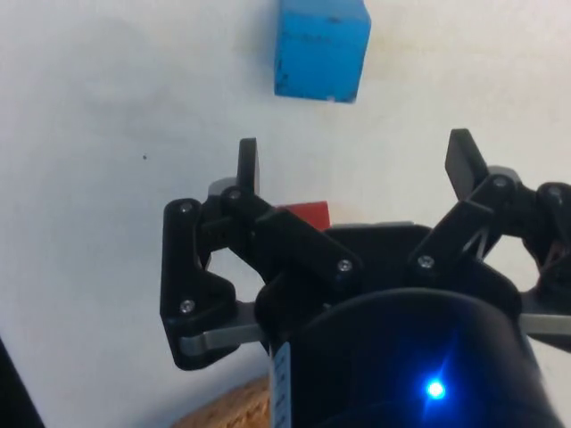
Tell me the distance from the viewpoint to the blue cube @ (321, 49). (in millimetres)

Around 307 millimetres.

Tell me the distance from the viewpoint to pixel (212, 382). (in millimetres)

Around 555 millimetres.

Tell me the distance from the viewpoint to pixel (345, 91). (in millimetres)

Around 321 millimetres.

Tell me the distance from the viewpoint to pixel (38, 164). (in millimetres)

Around 408 millimetres.

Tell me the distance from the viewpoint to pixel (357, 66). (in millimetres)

Around 313 millimetres.

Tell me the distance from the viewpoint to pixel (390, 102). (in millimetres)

Around 381 millimetres.

